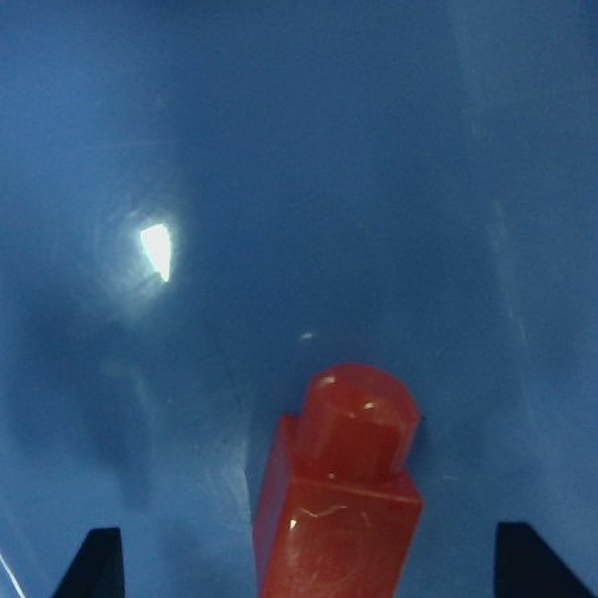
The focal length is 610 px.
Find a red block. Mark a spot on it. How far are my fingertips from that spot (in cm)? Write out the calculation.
Where the fingertips would meet: at (305, 540), depth ~ 16.0 cm
Red block: at (340, 502), depth ~ 13.5 cm
Ahead = object depth - fingertip depth = 13.5 - 16.0 = -2.5 cm
Right of the fingertips ~ 0.6 cm
Down from the fingertips ~ -1.7 cm
Total distance = sqrt(ahead**2 + right**2 + down**2) = sqrt((-2.5)**2 + 0.6**2 + (-1.7)**2) = 3.1 cm
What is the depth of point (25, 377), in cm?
15.3
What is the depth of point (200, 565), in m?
0.173
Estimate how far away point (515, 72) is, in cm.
13.7
